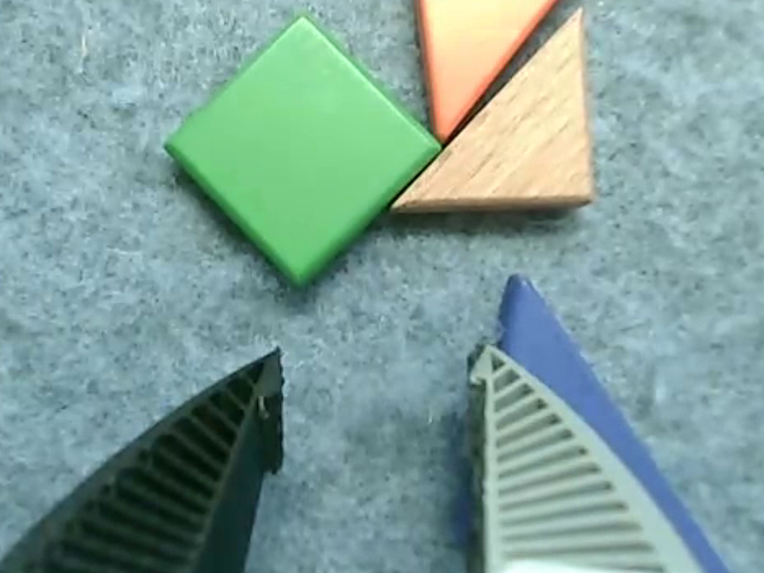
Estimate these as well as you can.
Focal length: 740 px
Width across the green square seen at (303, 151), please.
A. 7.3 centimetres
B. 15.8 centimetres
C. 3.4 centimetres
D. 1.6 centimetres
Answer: C. 3.4 centimetres
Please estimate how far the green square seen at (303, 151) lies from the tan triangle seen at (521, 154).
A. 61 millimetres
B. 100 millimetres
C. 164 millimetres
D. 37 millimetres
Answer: D. 37 millimetres
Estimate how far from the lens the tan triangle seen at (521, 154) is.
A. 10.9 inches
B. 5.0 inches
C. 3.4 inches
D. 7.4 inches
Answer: B. 5.0 inches
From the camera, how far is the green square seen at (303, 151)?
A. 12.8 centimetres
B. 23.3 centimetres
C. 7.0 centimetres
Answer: A. 12.8 centimetres
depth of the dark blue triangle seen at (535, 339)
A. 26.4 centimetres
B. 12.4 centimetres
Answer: B. 12.4 centimetres
